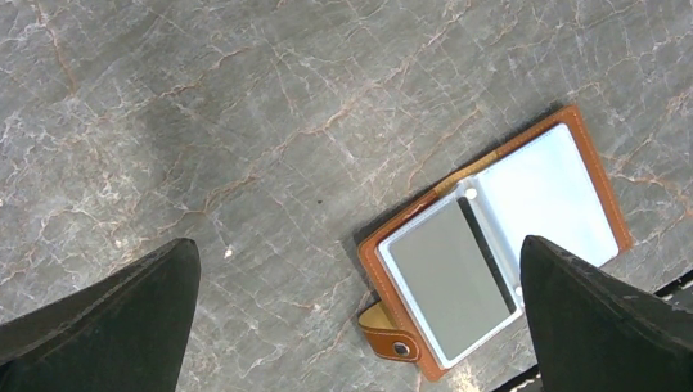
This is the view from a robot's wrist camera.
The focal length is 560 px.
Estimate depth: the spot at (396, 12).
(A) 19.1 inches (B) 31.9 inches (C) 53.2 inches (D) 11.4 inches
D
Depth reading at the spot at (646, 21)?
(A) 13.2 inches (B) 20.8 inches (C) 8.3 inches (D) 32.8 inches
A
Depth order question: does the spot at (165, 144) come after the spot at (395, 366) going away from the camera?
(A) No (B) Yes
A
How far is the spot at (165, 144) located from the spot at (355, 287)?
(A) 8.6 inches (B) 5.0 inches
B
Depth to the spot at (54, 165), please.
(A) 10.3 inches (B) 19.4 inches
A
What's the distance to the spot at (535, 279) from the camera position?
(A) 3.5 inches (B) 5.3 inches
B
